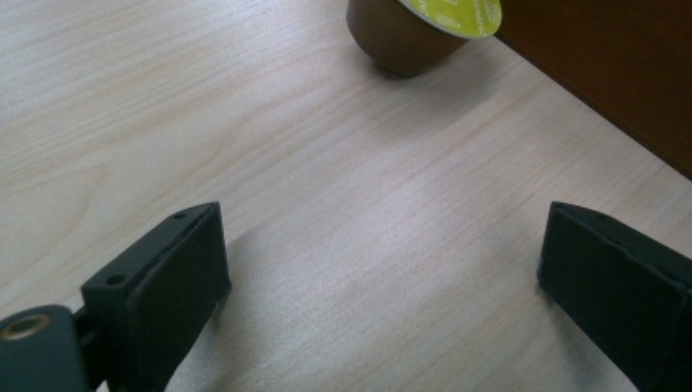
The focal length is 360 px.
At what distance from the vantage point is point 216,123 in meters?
0.127

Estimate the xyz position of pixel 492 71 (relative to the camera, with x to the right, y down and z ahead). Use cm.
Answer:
(5.7, -4.9, 13.9)

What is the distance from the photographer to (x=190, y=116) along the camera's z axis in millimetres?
129

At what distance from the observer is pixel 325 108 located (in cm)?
13.0

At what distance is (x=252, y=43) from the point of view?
14.6 cm

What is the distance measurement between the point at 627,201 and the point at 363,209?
84 mm

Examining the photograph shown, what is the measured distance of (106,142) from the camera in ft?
0.405

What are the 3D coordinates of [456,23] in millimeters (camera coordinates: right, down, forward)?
(31, -49, 101)

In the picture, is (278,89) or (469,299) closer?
(469,299)

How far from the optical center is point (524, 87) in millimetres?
135

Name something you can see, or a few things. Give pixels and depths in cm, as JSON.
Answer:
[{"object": "box wall", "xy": [621, 74], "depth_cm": 11.4}, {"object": "yellow-topped capsule", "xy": [420, 28], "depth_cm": 10.4}]

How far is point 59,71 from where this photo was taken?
0.139 metres

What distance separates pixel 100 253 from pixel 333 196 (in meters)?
0.073

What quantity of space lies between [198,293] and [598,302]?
0.082 m

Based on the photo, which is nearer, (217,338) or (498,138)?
(217,338)

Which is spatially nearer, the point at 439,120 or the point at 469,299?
the point at 469,299

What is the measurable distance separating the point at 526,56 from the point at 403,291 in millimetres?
107

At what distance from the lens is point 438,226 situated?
0.110m
